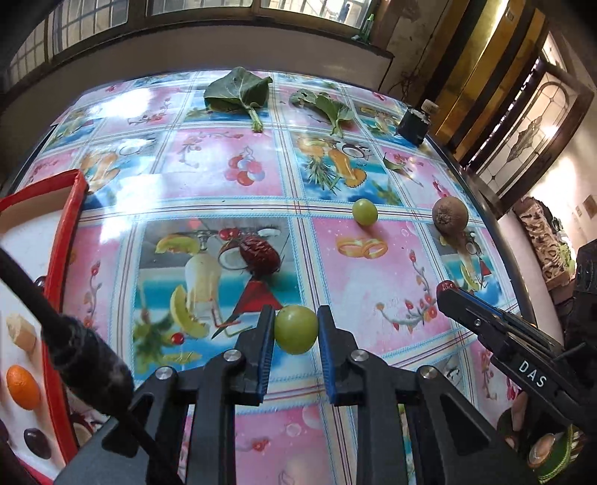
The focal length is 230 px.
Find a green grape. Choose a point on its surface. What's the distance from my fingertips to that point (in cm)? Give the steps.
Where the fingertips would meet: pixel (295, 312), depth ~ 13.1 cm
Green grape: pixel (295, 325), depth ~ 10.8 cm
Forward = object depth - fingertip depth = 10.8 - 13.1 = -2.3 cm
Right of the fingertips ~ 0.0 cm
Down from the fingertips ~ 0.1 cm
Straight-line distance = sqrt(forward**2 + right**2 + down**2) = sqrt((-2.3)**2 + 0.0**2 + 0.1**2) = 2.3 cm
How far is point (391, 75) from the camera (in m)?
0.980
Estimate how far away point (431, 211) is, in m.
0.260
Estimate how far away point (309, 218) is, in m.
0.203
